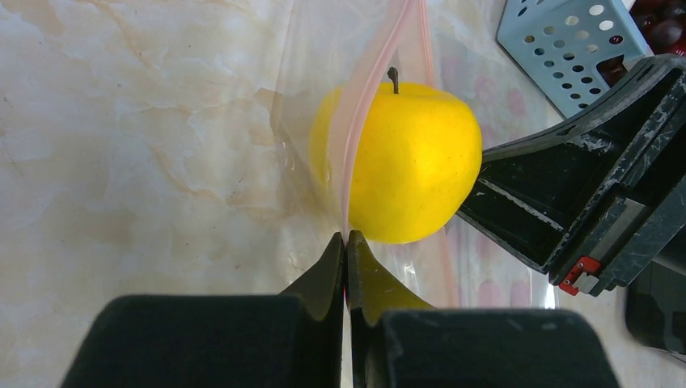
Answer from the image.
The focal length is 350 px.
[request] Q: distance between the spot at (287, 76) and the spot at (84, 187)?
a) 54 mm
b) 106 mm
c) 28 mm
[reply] b)
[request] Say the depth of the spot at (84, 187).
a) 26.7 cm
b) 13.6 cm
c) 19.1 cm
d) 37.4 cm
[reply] b)
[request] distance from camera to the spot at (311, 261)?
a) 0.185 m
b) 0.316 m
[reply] a)
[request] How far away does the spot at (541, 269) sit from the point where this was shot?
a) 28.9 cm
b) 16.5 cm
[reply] b)
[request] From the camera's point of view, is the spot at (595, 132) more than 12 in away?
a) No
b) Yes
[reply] a)
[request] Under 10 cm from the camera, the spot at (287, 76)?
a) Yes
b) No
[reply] b)
